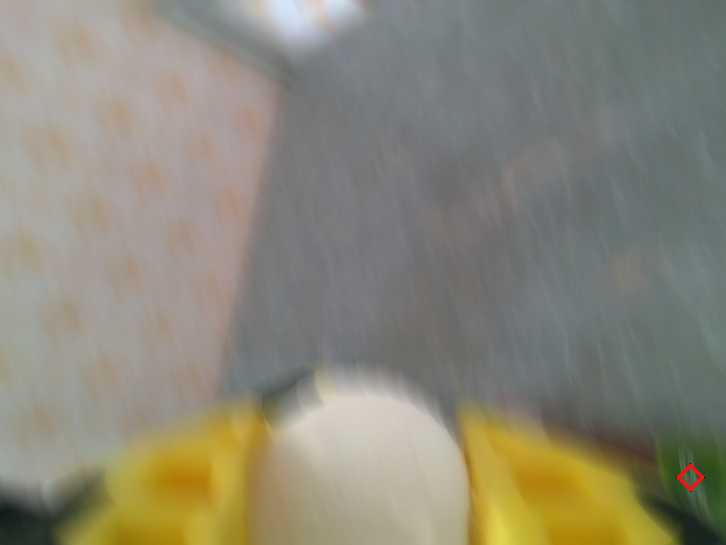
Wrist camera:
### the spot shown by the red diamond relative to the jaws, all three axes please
15.5 centimetres right, 11.1 centimetres down and 7.8 centimetres forward

